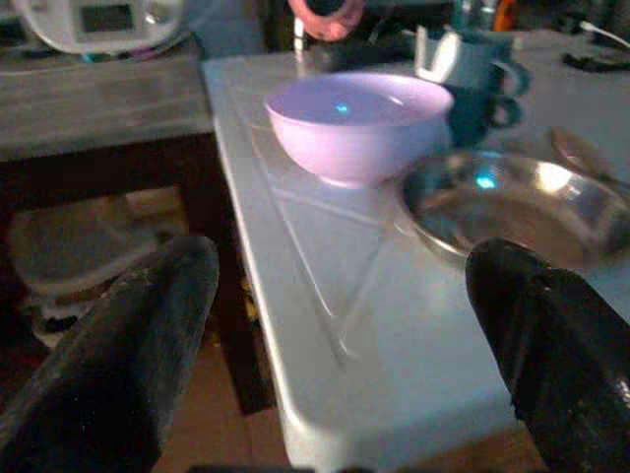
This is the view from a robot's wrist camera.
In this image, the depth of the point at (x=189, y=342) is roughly 8.2 cm.
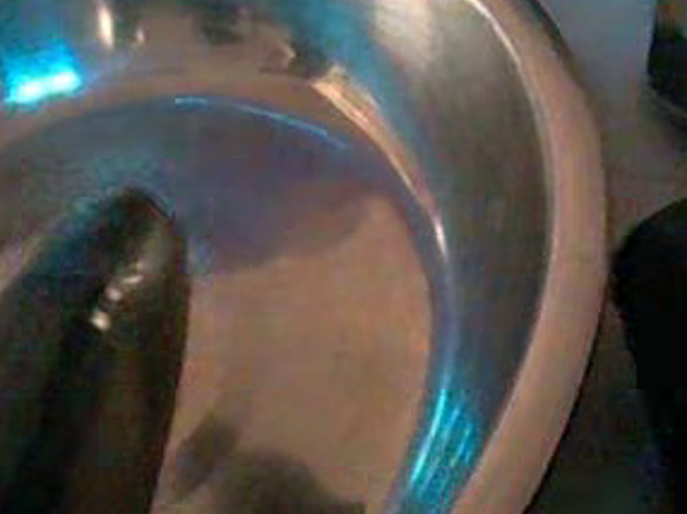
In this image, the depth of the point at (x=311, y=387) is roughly 12.0 cm.
